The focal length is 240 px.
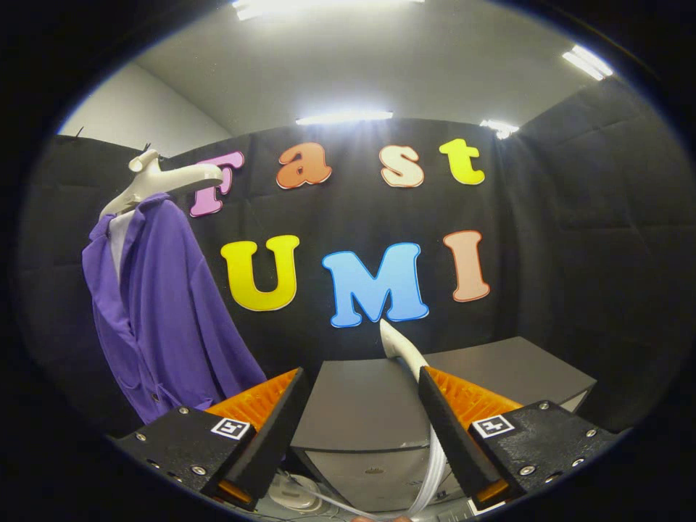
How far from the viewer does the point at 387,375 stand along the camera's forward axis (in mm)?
420

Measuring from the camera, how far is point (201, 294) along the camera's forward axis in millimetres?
293

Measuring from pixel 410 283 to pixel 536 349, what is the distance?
50.6cm

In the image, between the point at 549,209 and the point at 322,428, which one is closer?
the point at 322,428

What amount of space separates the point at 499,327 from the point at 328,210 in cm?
87.2

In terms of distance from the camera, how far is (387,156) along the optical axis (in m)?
0.89

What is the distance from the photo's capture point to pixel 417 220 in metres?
0.85

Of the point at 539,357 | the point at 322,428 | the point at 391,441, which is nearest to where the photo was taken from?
the point at 391,441

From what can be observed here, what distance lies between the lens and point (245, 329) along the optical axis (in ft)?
2.69

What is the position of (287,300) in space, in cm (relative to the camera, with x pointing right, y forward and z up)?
(-22.1, 83.4, -16.2)

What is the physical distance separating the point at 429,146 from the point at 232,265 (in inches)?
39.30

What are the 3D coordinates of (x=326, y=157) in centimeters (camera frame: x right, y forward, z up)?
(-9.3, 88.8, 48.6)

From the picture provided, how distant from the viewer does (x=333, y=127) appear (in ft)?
2.97

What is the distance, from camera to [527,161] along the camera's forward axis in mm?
724

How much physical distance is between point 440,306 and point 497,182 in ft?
2.27

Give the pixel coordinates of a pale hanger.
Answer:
[159, 181]

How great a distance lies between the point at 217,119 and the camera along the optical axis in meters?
2.11

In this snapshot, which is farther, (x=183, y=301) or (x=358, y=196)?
(x=358, y=196)
